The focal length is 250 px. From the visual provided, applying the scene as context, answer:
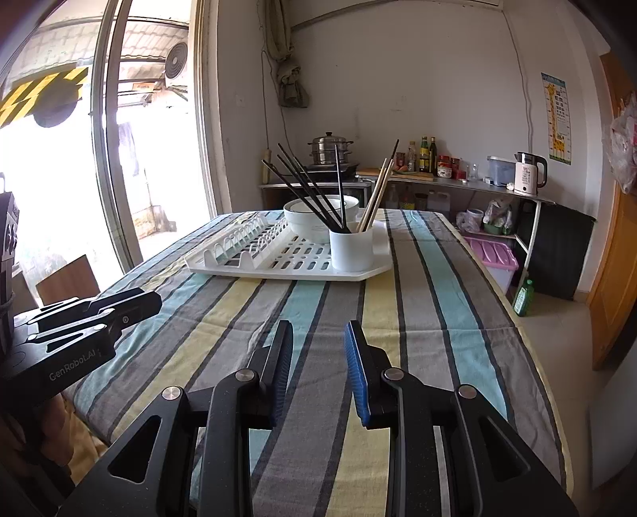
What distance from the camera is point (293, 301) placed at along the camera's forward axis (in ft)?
1.077

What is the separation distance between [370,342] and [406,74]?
1.824m

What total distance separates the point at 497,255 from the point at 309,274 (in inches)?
54.40

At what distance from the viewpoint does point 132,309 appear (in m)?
0.130

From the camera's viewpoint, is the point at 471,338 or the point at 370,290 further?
the point at 370,290

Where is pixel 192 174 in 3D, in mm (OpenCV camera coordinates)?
(-784, -586, 1332)

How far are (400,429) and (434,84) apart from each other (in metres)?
1.892

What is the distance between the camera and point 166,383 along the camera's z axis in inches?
7.93

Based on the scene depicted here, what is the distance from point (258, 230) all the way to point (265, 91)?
4.524 feet

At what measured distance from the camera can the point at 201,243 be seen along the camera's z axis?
1.869ft

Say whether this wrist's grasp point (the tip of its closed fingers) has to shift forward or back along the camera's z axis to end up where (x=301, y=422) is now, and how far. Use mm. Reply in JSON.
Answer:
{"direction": "forward", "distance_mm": 42}

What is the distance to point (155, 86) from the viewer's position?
6.250 ft

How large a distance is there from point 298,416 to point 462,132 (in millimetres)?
1799

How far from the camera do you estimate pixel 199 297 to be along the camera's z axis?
1.145 feet

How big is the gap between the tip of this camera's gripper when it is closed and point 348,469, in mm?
112

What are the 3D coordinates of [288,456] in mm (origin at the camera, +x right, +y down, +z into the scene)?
(-21, 143, 143)

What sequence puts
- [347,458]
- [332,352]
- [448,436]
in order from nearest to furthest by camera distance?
[448,436] < [347,458] < [332,352]

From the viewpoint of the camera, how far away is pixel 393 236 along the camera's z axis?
1.677 ft

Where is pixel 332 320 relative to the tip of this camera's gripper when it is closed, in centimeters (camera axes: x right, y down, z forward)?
(1.8, 2.8, 15.9)

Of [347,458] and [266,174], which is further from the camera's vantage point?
[266,174]

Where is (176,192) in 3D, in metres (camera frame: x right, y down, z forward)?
(-1.803, -0.952, 2.673)

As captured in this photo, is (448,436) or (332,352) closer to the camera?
(448,436)

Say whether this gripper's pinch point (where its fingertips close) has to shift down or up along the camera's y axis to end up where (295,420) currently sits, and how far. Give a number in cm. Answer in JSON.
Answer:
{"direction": "down", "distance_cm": 9.1}

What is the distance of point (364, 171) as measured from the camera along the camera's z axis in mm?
1324

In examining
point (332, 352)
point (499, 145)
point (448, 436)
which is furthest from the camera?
point (499, 145)

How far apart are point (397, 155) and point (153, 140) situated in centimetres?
281.6

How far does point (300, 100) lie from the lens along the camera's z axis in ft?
5.123
